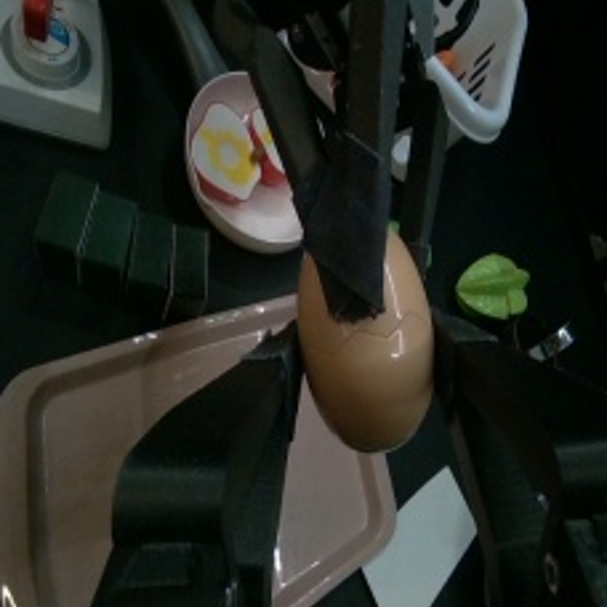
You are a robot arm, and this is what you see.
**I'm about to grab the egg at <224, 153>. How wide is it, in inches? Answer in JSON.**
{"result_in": 1.6}

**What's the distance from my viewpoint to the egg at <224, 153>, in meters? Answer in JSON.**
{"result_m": 0.280}

